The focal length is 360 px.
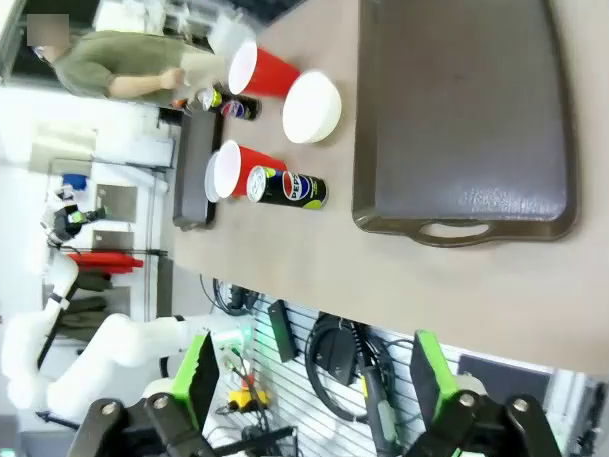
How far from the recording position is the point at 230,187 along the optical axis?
1.933 ft

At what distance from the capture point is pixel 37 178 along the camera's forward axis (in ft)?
9.650

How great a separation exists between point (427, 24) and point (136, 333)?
35.61 inches

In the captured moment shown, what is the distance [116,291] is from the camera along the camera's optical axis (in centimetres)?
368.8

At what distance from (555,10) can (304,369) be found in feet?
2.680

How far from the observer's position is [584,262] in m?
0.264

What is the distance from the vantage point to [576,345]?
0.260 metres

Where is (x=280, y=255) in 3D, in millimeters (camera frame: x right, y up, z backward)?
(-43, -48, -652)

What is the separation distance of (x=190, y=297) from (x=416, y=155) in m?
3.181

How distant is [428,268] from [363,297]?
0.113 meters

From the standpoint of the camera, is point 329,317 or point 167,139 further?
point 167,139

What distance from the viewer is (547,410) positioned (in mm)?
372

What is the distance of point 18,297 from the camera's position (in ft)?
9.621

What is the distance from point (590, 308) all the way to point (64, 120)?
401.3 cm

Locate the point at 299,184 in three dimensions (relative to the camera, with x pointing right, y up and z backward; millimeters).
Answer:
(-7, 64, -521)

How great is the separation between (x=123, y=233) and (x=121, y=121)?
122.7cm

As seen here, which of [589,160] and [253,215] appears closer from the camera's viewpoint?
[589,160]

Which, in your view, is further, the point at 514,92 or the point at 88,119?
the point at 88,119

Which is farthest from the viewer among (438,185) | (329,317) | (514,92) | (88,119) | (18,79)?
(88,119)

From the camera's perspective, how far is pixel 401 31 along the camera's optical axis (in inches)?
17.58

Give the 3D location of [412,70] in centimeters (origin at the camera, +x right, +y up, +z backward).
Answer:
(14.1, 20.8, -43.2)

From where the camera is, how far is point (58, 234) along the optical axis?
0.849 meters

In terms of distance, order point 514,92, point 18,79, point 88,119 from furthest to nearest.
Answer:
point 88,119, point 18,79, point 514,92
